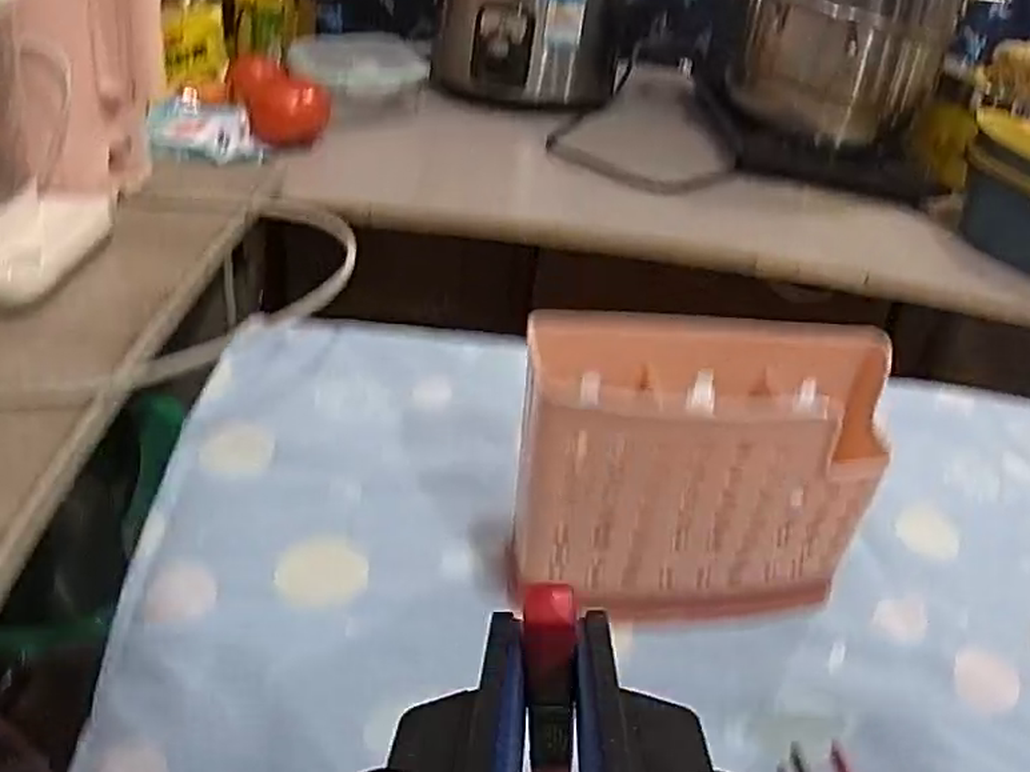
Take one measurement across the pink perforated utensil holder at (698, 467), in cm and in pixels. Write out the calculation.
True size ≈ 15.6 cm
Opposite edges: (694, 617), (710, 322)
Size in the image = sqrt((710 - 694)^2 + (617 - 322)^2) = 295 px
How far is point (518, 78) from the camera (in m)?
0.92
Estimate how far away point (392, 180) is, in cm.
76.5
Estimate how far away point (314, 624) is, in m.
0.40
